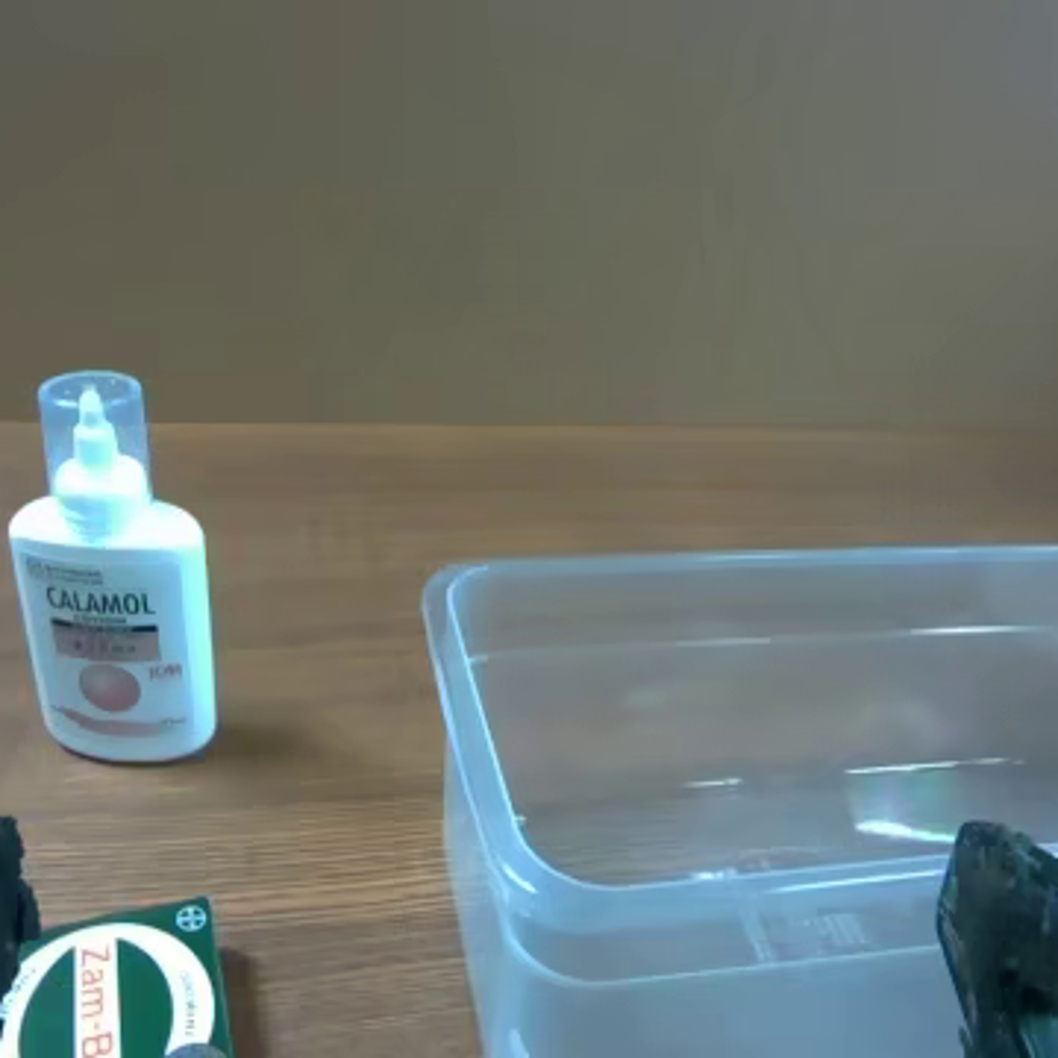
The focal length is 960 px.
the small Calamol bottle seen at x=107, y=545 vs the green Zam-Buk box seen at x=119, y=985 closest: the green Zam-Buk box
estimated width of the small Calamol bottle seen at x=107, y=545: 60 mm
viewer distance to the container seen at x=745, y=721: 348 mm
